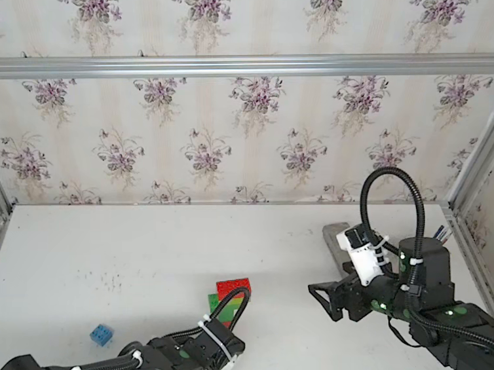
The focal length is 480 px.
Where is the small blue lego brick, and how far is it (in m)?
(101, 333), 0.970 m
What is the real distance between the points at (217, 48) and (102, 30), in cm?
22.7
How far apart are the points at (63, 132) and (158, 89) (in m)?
0.249
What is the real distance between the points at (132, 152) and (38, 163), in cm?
22.9
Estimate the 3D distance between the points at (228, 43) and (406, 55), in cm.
36.3
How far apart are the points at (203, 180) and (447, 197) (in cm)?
65.0
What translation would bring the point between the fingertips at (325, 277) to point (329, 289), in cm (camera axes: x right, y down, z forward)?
-1.5, 1.4, -10.1
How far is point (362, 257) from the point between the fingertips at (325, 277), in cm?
11.3
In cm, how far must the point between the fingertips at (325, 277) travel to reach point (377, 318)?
12.3
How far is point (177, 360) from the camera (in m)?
0.635
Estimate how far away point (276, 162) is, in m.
1.174
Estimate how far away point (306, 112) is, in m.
1.083
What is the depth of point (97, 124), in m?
1.083
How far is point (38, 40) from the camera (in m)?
0.942
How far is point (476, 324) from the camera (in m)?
0.595
